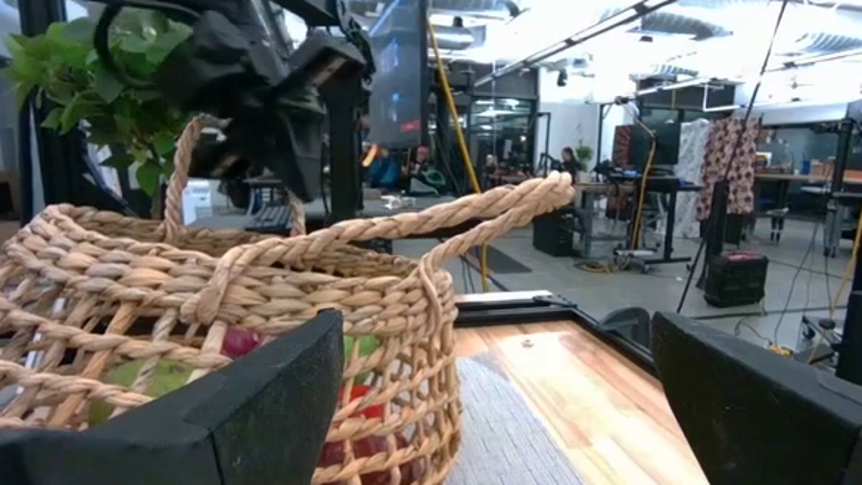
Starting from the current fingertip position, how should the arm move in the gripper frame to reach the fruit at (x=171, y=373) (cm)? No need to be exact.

13cm left, 7cm down and 7cm forward.

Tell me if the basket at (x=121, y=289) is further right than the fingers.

no

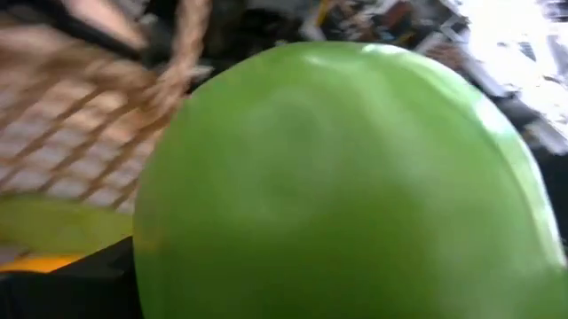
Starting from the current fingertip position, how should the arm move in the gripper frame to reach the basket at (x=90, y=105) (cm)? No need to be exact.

13cm left, 3cm up and 8cm forward.

